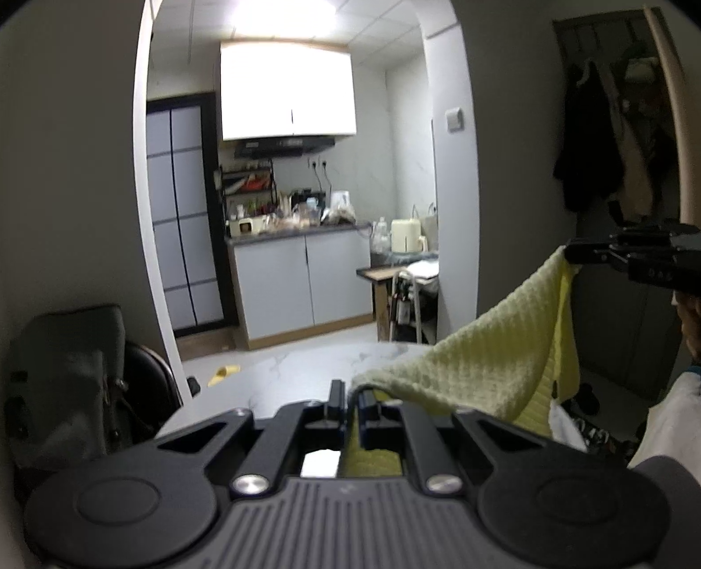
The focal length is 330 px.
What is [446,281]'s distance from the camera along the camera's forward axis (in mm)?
1441

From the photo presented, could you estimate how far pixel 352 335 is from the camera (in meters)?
2.348

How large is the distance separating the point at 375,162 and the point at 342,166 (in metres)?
0.330

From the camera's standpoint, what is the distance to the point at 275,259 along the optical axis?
212.0cm

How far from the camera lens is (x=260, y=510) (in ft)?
0.159

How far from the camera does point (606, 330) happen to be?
57.11 inches

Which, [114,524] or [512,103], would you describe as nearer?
[114,524]

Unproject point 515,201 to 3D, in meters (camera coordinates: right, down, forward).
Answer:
(0.716, -0.373, 1.278)

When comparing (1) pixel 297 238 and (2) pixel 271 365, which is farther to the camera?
(1) pixel 297 238

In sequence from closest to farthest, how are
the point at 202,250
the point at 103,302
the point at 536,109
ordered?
the point at 103,302
the point at 536,109
the point at 202,250

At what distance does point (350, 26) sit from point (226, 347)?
2.505 metres

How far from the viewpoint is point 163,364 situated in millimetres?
687

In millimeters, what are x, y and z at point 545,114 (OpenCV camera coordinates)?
(985, -888, 1289)

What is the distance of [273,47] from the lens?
185.9 centimetres

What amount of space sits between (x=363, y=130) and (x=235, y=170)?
1188 mm

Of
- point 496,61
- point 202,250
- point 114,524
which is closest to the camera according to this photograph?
point 114,524

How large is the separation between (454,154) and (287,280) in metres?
1.370

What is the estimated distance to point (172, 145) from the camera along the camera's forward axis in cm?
209.4

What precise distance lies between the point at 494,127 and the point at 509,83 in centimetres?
29.0

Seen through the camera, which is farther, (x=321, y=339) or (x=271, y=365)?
(x=321, y=339)

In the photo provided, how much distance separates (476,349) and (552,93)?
72.86 inches

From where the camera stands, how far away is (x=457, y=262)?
136.0cm

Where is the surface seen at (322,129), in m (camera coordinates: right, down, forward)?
(-0.195, -1.111, 2.162)
